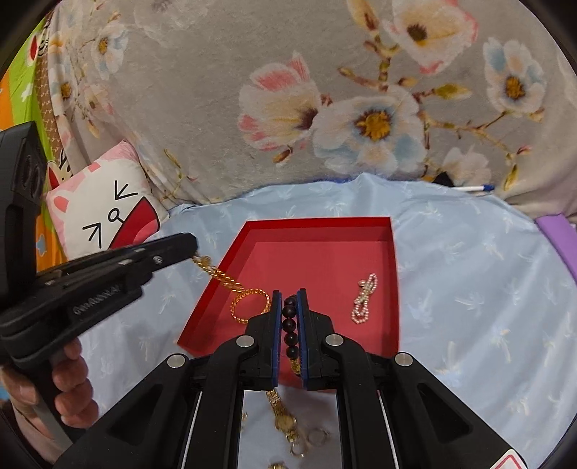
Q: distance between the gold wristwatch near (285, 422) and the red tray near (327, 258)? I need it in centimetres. 24.0cm
